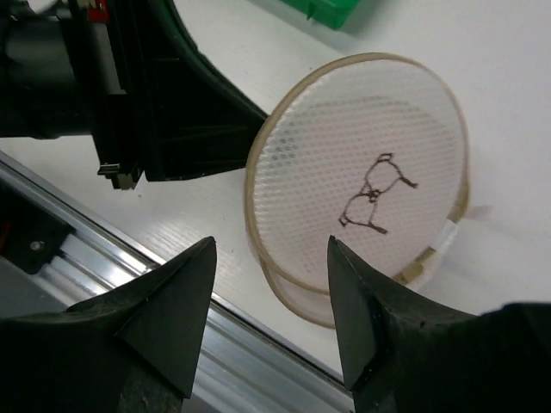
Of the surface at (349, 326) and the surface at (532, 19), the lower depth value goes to the surface at (349, 326).
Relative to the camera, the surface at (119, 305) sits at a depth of 7.6 centimeters.
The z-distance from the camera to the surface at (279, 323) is 37.4 centimeters.
